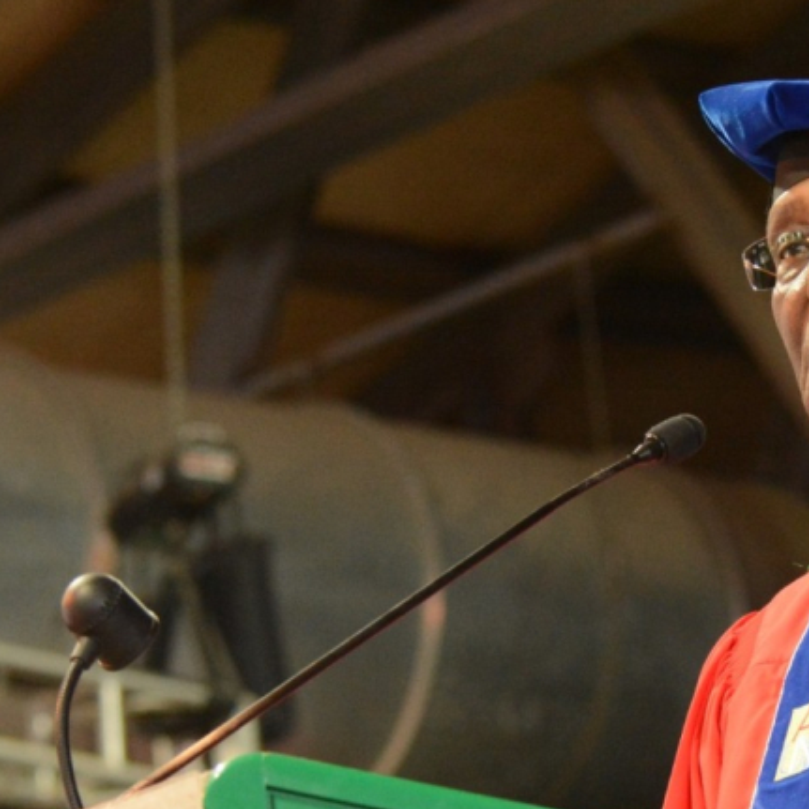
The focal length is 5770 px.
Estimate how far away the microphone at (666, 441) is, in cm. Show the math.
Opposite edges: (637, 458), (705, 425)
Actual size across the line of sight ≈ 5.4 cm
Size in the image = √((705 - 637)² + (458 - 425)²) = 76 px
Depth = focal length × actual size / size in the image = 5770 × 5.4 / 76 = 410.0 cm
